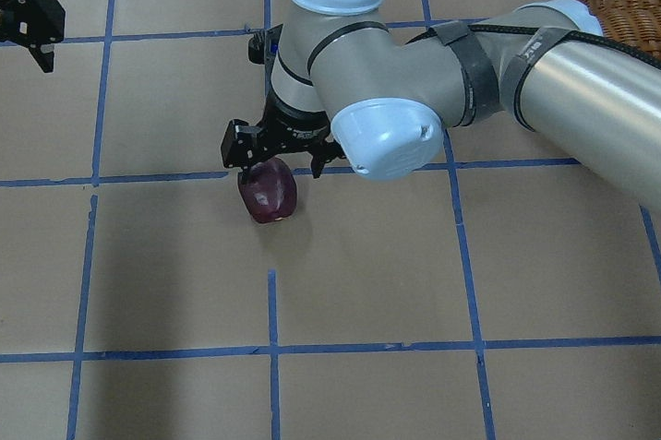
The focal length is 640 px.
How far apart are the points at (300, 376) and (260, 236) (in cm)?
18.4
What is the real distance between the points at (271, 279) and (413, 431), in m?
0.243
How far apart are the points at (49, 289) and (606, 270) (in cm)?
70.5
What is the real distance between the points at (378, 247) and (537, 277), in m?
0.198
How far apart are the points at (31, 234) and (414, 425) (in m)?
0.542
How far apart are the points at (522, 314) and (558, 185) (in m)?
0.187
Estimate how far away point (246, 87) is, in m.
0.944
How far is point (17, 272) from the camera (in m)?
0.841
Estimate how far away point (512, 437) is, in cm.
73.2
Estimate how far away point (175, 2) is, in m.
1.016
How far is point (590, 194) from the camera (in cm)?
84.8
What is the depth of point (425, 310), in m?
0.798
